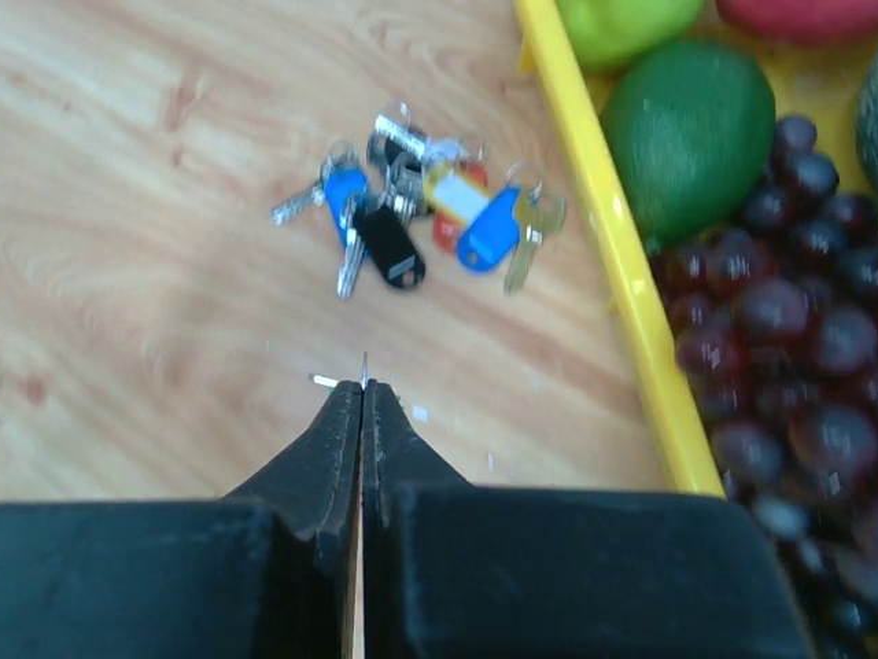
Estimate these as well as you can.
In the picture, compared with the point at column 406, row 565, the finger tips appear higher.
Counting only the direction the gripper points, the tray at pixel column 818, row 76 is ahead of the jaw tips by 7 inches.
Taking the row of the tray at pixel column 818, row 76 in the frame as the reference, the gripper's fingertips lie below it.
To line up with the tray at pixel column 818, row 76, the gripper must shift right.
